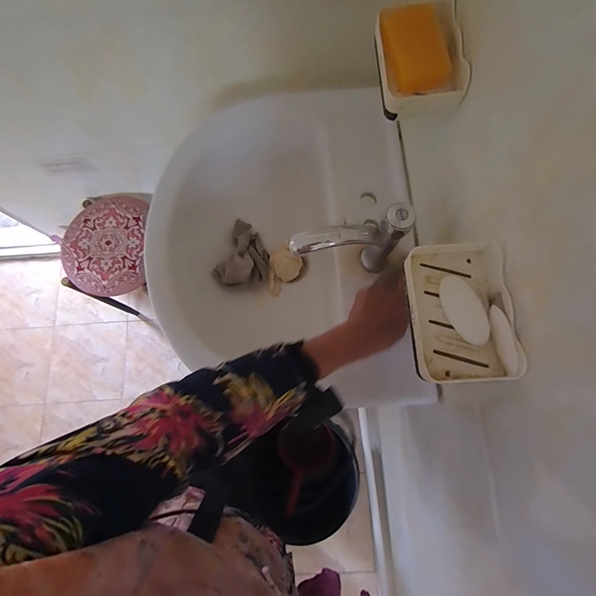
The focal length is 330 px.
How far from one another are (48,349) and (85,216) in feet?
2.236

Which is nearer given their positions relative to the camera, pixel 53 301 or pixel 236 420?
pixel 236 420

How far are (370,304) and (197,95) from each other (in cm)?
55.9

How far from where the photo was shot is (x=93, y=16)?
52.0cm

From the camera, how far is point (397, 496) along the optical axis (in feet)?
2.793

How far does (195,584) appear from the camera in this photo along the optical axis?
221 millimetres

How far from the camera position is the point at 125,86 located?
0.652m

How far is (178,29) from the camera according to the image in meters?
0.547

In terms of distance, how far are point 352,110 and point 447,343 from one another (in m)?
0.468

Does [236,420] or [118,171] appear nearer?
[236,420]

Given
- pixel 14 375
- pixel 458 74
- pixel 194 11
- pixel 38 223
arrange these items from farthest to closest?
pixel 14 375 > pixel 38 223 > pixel 194 11 > pixel 458 74

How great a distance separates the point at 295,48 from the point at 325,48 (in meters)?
0.053

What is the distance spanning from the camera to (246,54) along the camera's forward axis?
590mm

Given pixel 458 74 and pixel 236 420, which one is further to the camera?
pixel 458 74

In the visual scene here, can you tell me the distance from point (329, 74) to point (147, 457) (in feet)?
2.201

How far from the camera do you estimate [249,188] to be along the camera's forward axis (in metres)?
0.668

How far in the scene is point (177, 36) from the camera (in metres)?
0.560

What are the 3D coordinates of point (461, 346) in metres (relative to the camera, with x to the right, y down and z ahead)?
(0.158, 0.047, 0.318)

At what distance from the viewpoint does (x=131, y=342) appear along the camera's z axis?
132.7 cm

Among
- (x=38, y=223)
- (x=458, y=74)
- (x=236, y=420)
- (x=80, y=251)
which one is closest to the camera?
(x=236, y=420)

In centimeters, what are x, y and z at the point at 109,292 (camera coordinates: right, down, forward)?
(-52.0, -1.5, 90.9)

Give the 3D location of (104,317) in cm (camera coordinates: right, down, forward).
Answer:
(-78.8, 7.8, 134.1)

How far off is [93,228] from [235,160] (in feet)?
1.862
